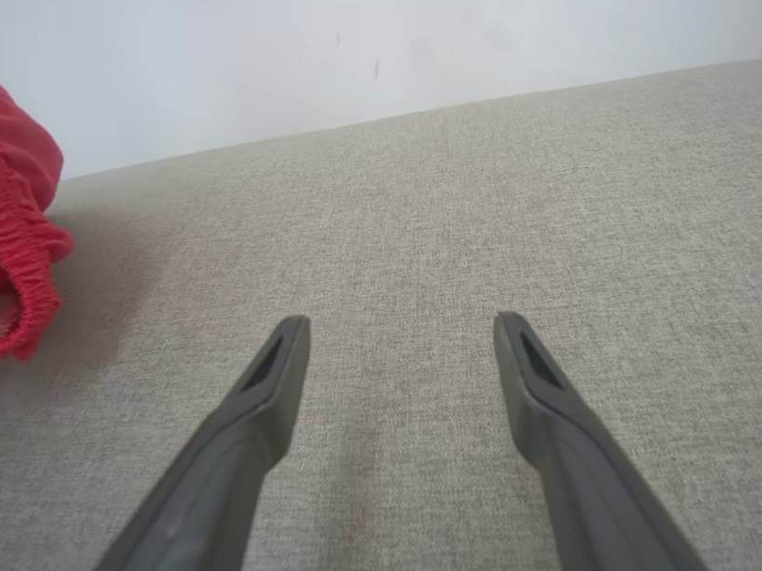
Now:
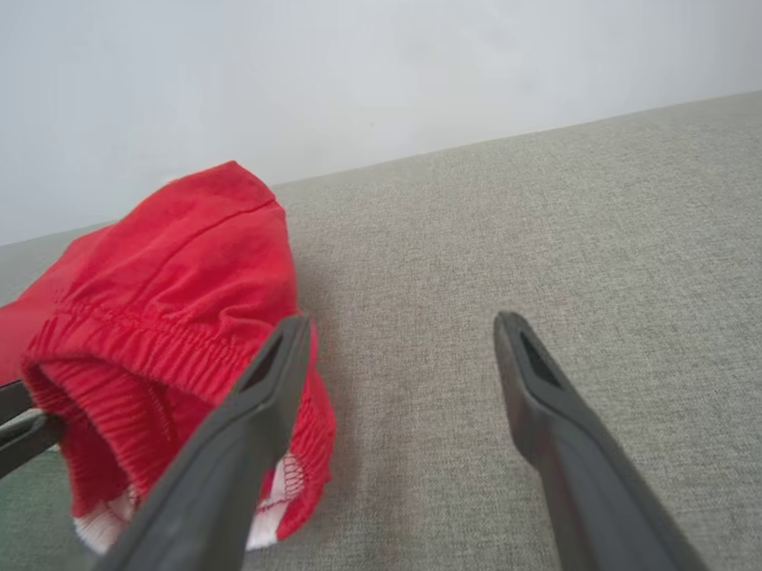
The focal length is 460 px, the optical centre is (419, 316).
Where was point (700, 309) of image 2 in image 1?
out of view
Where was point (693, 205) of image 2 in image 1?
[755, 175]
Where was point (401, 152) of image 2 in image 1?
[405, 110]
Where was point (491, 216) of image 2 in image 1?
[511, 180]
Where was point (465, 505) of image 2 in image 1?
[476, 553]
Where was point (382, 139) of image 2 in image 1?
[385, 94]
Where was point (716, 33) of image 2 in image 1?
out of view
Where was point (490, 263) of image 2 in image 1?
[510, 236]
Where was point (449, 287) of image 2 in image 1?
[460, 264]
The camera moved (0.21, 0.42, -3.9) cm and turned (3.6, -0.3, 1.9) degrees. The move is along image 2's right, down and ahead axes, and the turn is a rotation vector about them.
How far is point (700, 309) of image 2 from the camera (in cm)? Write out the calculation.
Same point in image 1: out of view, so can't triangulate
Depth ≈ 18.6 cm
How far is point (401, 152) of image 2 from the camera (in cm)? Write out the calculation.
Same point in image 1: (405, 110)
Lens distortion: small
With the camera's turn undone = (405, 110) rotated by (-3.6, 0.3, -1.9) degrees = (402, 144)
Parallax in y = 144 - 152 = -8 px, too small to triangulate
Depth ≈ 55.5 cm
